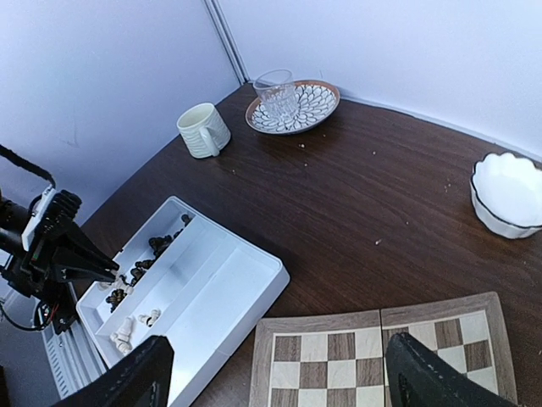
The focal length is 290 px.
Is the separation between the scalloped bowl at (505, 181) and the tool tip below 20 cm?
no
